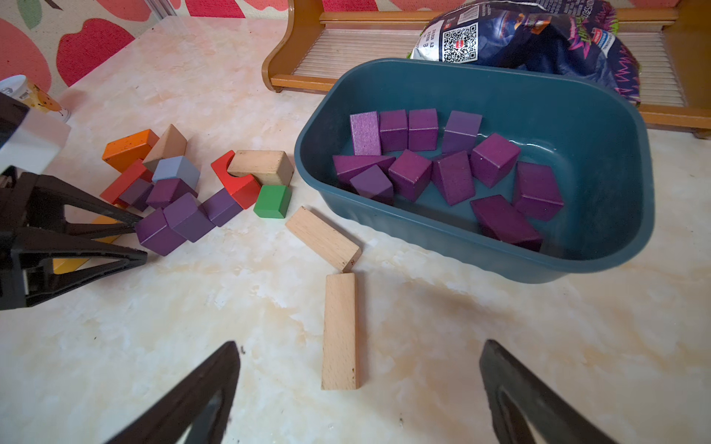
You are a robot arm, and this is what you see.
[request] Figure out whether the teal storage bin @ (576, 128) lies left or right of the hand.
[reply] right
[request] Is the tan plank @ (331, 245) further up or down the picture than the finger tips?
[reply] up
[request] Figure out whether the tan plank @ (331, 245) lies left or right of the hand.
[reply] left
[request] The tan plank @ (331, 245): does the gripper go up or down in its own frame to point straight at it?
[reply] down
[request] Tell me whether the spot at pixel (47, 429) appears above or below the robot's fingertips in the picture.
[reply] below
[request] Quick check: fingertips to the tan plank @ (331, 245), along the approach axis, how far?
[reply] about 123 mm
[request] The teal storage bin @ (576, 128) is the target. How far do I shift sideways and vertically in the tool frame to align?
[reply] right: 190 mm; up: 53 mm
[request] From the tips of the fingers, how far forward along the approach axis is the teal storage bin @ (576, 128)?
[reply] about 165 mm
